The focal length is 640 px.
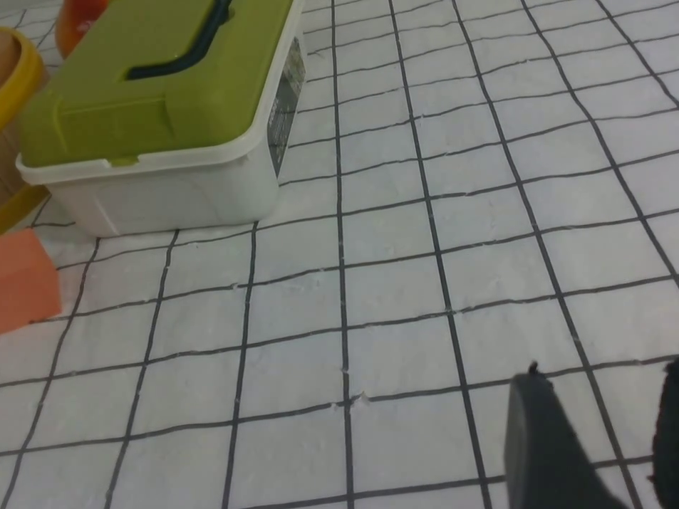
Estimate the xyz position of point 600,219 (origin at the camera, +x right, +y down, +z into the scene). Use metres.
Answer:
(0.134, -0.018, 0.332)

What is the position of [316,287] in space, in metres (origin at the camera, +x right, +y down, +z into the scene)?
(-0.012, 0.017, 0.336)

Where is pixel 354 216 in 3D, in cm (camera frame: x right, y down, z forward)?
(0.9, -2.2, 36.9)

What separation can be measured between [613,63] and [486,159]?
0.409ft

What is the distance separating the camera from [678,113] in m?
0.379

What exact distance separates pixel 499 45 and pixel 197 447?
351 millimetres

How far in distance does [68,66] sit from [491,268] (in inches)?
10.07

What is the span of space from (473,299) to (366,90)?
8.41 inches

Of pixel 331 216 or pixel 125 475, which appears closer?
pixel 125 475

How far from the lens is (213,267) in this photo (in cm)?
36.5

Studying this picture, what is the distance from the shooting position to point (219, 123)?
1.064ft

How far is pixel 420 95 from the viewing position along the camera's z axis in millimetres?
447

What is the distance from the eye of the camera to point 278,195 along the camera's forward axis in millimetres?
390

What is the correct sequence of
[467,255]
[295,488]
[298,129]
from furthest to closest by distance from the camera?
[298,129]
[467,255]
[295,488]

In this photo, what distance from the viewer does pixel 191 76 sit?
325 mm

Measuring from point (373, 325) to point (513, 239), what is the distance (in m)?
0.088

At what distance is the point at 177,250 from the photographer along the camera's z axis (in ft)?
1.259

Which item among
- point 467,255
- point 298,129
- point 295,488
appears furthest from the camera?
point 298,129

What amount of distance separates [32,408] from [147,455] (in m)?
0.077

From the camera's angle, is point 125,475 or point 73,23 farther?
point 73,23

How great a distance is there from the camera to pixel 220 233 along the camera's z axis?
1.258 ft

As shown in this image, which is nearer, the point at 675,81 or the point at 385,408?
the point at 385,408

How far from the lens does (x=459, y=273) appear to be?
1.060 ft
